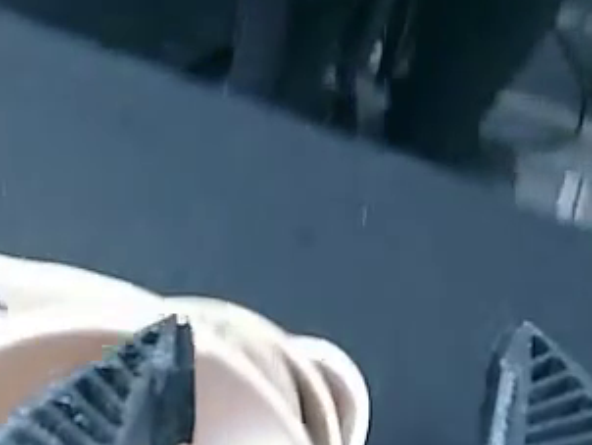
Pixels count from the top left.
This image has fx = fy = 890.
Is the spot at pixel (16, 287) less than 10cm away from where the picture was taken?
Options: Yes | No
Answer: No
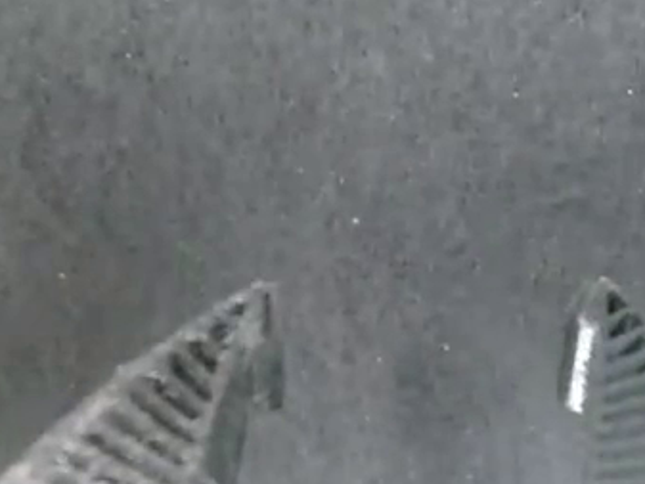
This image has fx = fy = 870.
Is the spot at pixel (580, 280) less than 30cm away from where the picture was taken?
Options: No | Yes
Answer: Yes
